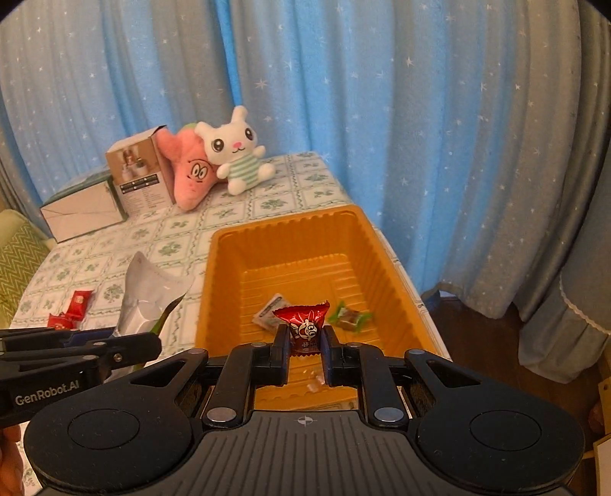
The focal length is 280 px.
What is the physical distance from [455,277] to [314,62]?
1.017m

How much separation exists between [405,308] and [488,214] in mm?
891

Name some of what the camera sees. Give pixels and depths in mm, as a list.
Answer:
- orange tray (214, 275): 335 mm

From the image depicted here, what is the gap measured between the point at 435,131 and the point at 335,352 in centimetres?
80.2

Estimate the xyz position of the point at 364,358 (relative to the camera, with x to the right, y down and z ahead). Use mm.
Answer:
(20, 31, 88)

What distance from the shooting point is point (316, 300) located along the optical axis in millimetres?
368

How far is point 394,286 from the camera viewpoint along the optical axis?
0.280 metres

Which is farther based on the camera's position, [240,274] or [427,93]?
[427,93]

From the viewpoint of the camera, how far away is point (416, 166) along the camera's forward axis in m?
0.781

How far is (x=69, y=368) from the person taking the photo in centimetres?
8.3

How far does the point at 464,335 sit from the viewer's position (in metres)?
1.087

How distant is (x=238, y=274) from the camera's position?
40.8 centimetres

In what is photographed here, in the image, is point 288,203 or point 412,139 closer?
point 288,203

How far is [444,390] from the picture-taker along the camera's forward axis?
62mm

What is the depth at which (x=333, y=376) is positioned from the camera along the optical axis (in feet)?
0.307

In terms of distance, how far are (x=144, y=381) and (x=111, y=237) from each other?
652 millimetres

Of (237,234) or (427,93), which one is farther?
(427,93)

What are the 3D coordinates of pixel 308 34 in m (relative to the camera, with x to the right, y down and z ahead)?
(0.012, -0.609, 0.577)
